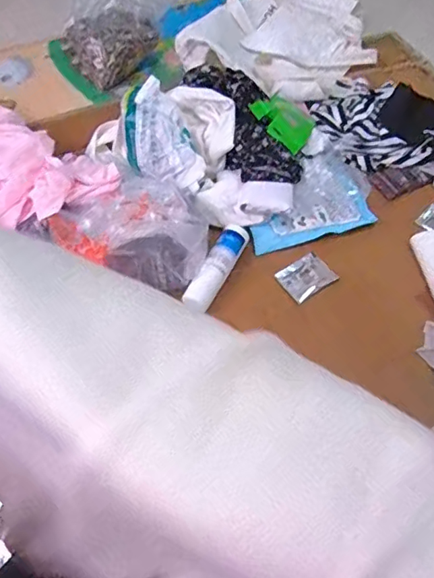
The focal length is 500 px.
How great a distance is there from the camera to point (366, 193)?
0.815 meters

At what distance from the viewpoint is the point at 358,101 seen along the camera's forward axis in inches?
35.04

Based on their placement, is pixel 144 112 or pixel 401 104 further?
pixel 401 104

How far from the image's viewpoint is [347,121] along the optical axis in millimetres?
872

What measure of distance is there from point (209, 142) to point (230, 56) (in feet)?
0.730

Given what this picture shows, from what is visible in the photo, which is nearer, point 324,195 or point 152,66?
point 324,195

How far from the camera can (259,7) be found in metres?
1.020

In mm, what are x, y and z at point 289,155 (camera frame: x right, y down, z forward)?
(111, -205, 786)

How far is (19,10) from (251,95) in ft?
3.170

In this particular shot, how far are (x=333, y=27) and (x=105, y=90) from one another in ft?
1.536

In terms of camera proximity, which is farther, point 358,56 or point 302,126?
point 358,56

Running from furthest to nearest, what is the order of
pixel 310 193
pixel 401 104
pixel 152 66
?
pixel 152 66 → pixel 401 104 → pixel 310 193

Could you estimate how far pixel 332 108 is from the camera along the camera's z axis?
91.9 centimetres

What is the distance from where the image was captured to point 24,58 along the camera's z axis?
1023mm

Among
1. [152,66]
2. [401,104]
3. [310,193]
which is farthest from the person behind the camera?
[152,66]

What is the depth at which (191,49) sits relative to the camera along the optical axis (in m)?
0.897

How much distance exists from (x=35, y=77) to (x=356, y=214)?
688mm

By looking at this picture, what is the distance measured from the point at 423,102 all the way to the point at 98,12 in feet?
1.997

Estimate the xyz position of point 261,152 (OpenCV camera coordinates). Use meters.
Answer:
(0.068, -0.208, 0.778)

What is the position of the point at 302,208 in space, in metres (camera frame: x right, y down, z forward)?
(0.131, -0.123, 0.777)

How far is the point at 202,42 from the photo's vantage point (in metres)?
0.891

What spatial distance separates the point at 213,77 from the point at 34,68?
40.7 cm

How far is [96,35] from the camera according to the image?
93.3cm
